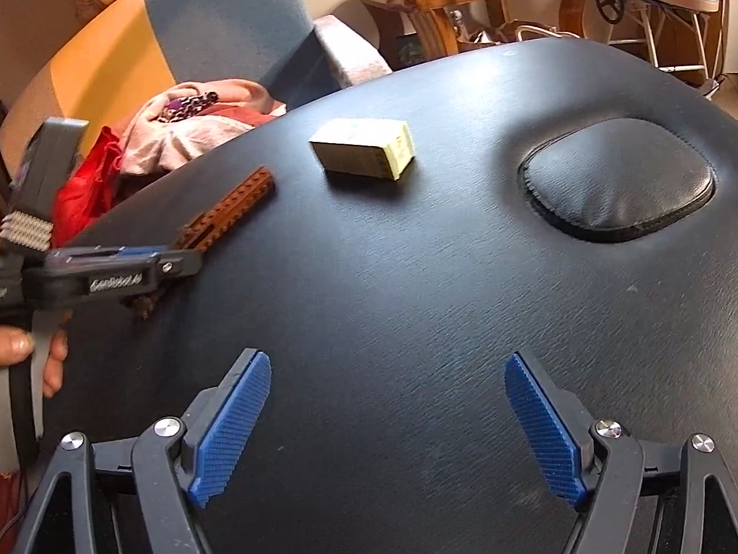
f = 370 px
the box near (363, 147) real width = 1.7 in
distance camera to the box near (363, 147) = 9.7 in
